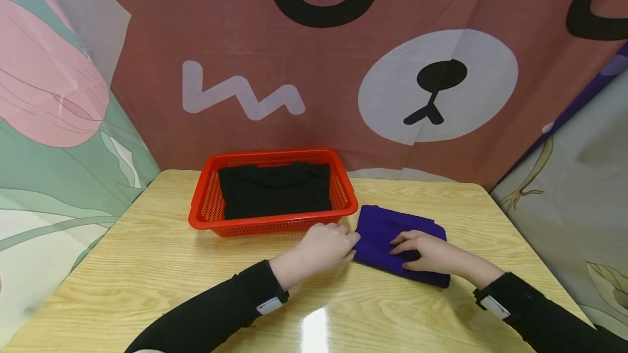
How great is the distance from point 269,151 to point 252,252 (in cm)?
29.5

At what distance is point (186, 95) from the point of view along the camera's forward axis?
542mm

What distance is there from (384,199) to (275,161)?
1.078ft

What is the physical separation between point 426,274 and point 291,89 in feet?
1.73

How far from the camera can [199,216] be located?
0.47 meters

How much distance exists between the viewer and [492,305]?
0.34 meters

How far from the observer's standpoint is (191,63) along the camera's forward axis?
0.49 meters

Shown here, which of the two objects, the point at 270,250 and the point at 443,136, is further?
the point at 443,136

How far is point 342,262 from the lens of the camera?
1.265 feet

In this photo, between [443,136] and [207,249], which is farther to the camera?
[443,136]

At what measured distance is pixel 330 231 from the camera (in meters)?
0.40

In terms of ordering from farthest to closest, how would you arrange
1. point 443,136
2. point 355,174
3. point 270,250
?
point 355,174 → point 443,136 → point 270,250

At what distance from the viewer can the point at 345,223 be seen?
58.0cm

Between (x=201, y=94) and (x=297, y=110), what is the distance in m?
0.23

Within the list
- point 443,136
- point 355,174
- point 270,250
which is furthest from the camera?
point 355,174

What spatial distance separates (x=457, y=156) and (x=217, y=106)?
2.124 ft

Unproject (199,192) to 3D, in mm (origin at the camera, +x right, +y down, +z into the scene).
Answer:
(-247, 39, 510)

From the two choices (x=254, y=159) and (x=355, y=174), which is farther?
(x=355, y=174)

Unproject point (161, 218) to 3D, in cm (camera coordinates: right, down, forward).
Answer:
(-37.8, 11.7, 58.2)

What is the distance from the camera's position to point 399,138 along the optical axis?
1.972 ft

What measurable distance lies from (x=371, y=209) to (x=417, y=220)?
0.12m

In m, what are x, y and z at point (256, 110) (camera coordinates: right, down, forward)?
(-0.134, -0.178, 0.562)

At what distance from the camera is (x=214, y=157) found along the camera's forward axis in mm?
610
